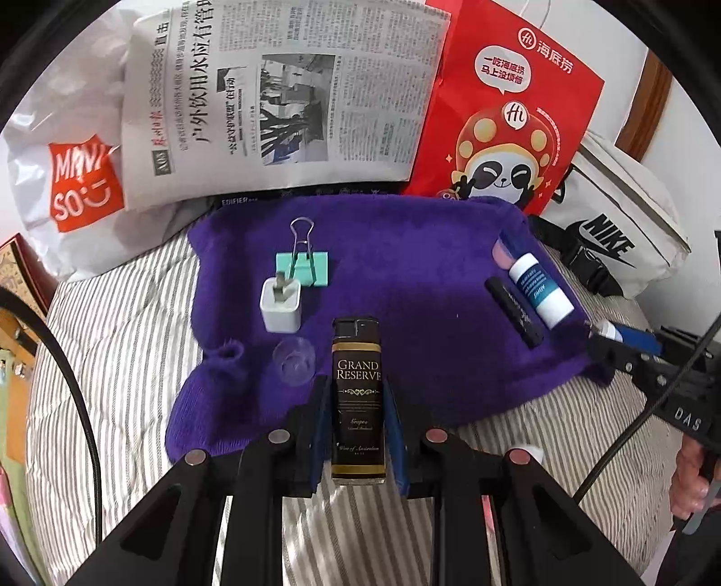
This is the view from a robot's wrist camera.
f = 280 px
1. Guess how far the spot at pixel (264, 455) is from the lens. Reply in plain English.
The camera is separated from the spot at pixel (264, 455) by 6.6 centimetres.
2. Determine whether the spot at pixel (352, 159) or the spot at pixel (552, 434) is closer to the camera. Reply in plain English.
Checking the spot at pixel (352, 159) against the spot at pixel (552, 434), the one with less depth is the spot at pixel (552, 434).
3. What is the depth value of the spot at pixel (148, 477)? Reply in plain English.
From the viewpoint of this photo, the spot at pixel (148, 477) is 12.1 centimetres away.
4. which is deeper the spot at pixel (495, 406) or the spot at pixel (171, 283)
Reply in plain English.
For the spot at pixel (495, 406) versus the spot at pixel (171, 283), the deeper object is the spot at pixel (171, 283).
